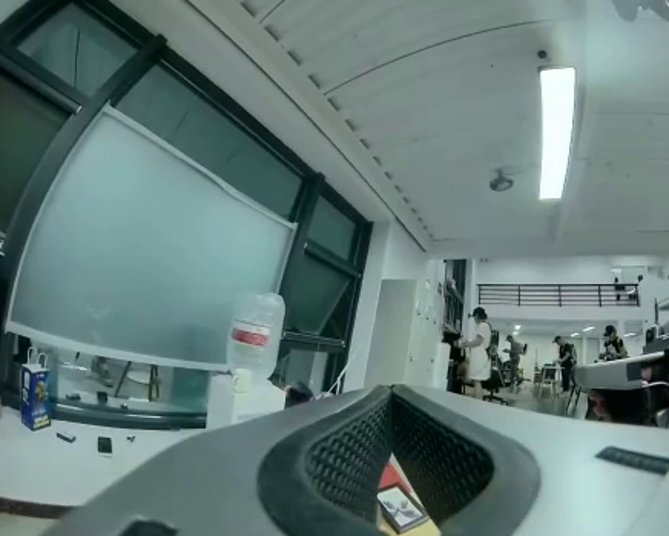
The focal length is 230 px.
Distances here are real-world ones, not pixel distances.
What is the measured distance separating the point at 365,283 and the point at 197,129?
204.6 centimetres

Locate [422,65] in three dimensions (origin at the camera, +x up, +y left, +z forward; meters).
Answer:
(1.335, -0.506, 1.164)

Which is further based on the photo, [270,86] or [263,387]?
[270,86]

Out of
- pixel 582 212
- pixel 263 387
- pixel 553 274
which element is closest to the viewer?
pixel 263 387

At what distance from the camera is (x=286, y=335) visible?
6.024 ft

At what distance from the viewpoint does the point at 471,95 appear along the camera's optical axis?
48.19 inches

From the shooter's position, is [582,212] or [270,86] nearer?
[270,86]

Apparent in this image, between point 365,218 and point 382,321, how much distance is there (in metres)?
1.262

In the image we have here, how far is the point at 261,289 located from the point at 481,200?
2395mm

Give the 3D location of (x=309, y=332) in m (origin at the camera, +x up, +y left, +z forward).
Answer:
(-0.669, 0.274, 2.400)

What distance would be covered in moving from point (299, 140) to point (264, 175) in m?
0.406

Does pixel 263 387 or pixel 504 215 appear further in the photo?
pixel 504 215

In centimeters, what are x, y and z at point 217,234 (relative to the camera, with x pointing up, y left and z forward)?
(22.7, 79.6, 154.1)

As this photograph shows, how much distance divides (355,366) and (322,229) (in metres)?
1.434

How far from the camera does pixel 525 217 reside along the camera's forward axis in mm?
2154

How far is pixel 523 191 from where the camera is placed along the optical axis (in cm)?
181.7

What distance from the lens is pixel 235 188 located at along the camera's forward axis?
170.0 cm

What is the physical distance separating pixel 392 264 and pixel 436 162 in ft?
3.960

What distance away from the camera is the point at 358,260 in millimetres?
2662

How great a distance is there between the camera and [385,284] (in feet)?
7.733

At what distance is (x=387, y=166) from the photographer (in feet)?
7.265

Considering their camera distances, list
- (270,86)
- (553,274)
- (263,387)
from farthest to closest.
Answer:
(553,274) → (270,86) → (263,387)

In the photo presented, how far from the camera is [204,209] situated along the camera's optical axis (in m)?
1.471
